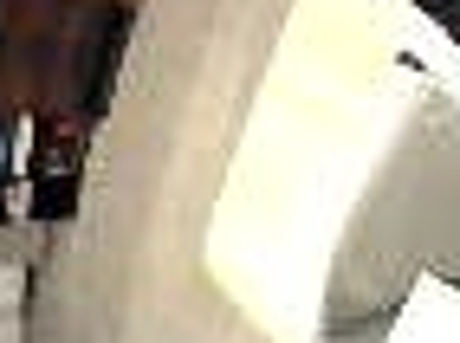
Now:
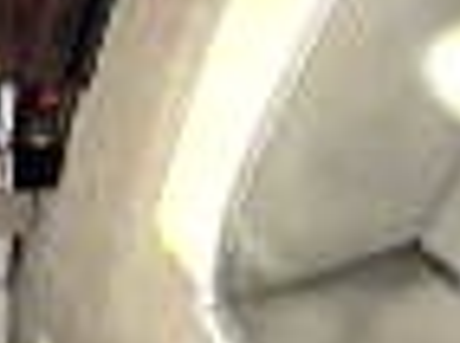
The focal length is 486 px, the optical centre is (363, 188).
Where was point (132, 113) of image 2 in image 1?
[149, 146]
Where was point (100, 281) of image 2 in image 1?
[116, 311]
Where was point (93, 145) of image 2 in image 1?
[110, 178]
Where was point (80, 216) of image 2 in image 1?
[96, 248]
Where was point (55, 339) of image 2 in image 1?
out of view
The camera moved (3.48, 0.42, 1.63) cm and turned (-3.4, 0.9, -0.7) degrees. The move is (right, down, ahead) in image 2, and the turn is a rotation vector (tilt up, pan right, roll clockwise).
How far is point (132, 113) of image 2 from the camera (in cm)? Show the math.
In image 1: (149, 146)
Lens distortion: too large to triangulate
Depth by eye ≈ 179.0 cm
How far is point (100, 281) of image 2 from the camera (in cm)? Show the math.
In image 1: (116, 311)
Lens distortion: too large to triangulate
Depth by eye ≈ 206.0 cm
